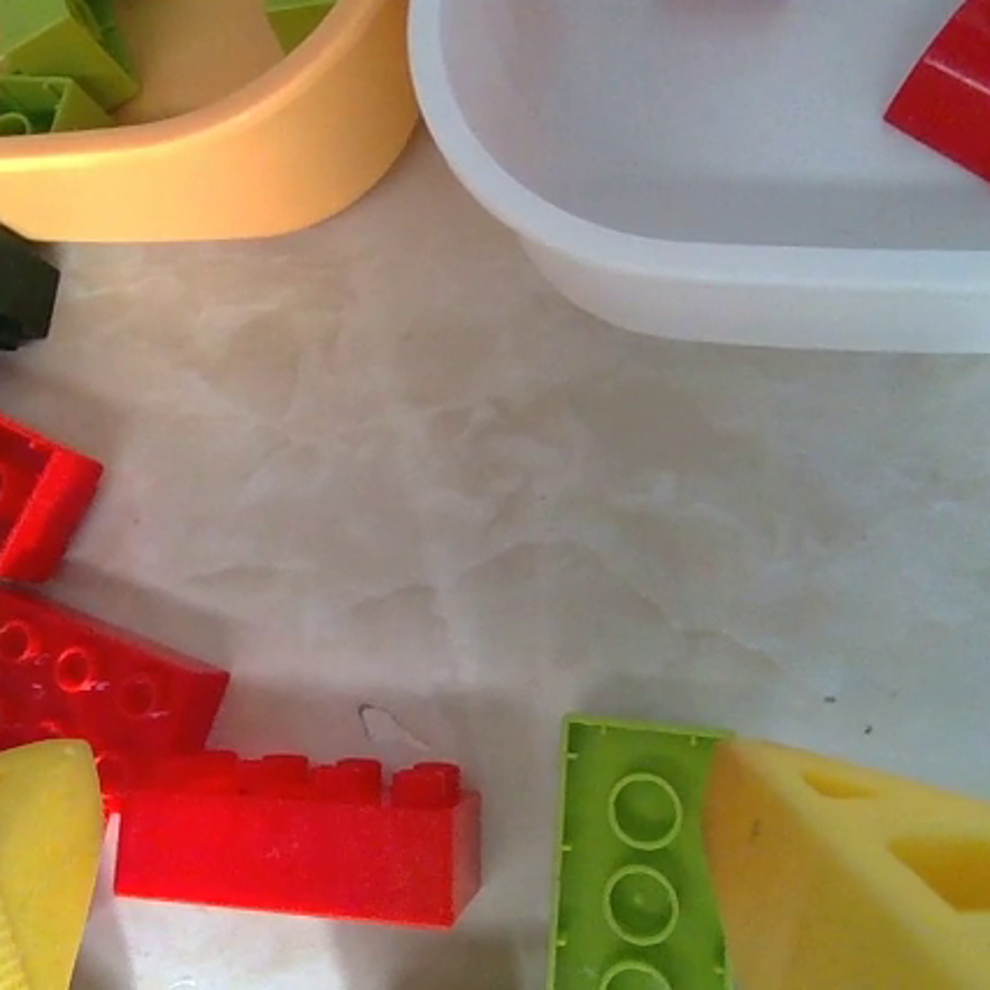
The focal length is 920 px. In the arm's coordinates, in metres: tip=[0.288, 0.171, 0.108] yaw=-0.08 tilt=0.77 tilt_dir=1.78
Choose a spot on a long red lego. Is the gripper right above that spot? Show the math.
Long red lego: pixel (293, 842)
Going straight down, the gripper lands at: (531, 743)
Offset right in the picture ≈ -0.038 m
Offset up in the picture ≈ -0.016 m
Picture right, in the arm's axes = (cos(yaw), sin(yaw)) = (cos(-0.08), sin(-0.08)) = (0.997, -0.080)
Picture up, in the arm's axes = (-sin(yaw), cos(yaw)) = (0.080, 0.997)
Move = offset right · picture right + offset up · picture up = -0.038 · (0.997, -0.080) + (-0.016) · (0.080, 0.997) = (-0.039, -0.013) m
New position = tip + move = (0.288, 0.171) + (-0.039, -0.013) = (0.249, 0.158) m
Distance to move = √((-0.039)² + (-0.013)²) = 0.041 m
Lined up (within 0.02 m)? 0.041 ≥ 0.02, so no
